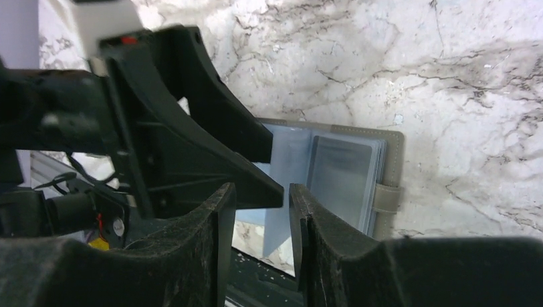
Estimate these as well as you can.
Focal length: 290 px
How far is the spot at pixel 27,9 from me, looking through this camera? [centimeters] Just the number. 58.5
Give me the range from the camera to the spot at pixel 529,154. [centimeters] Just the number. 17.7
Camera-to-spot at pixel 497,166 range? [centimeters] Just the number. 18.6
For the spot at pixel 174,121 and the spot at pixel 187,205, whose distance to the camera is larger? spot at pixel 187,205
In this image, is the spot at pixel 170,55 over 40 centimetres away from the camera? Nope
